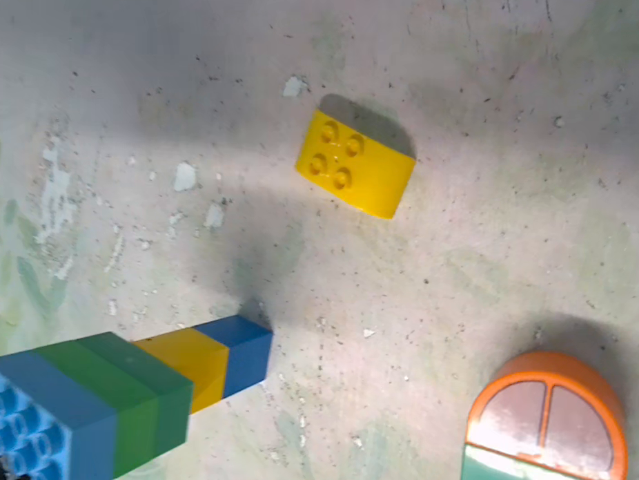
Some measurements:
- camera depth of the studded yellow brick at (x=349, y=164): 23.2 cm.
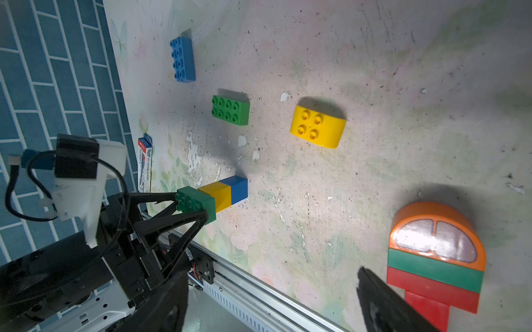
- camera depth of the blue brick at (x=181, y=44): 32.3 cm.
